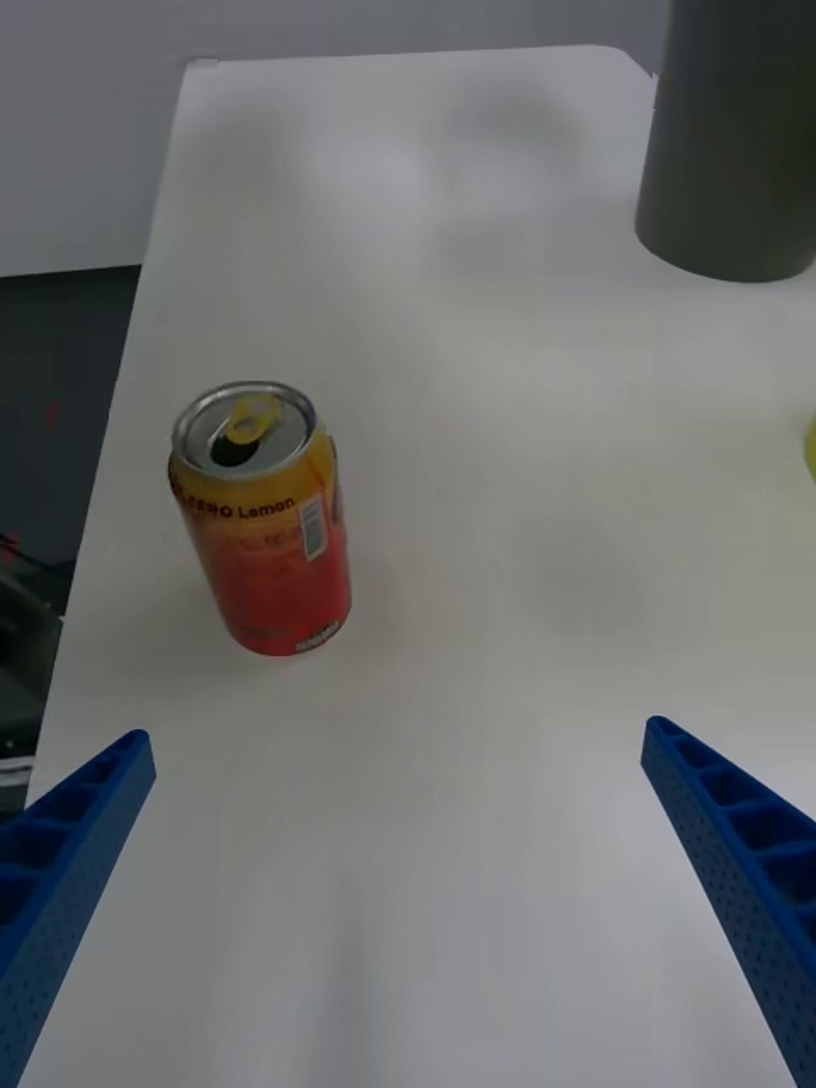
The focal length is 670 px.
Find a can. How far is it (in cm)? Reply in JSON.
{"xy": [259, 488], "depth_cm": 24.5}
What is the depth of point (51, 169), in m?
1.88
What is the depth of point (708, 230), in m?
0.54
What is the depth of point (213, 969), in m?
0.25
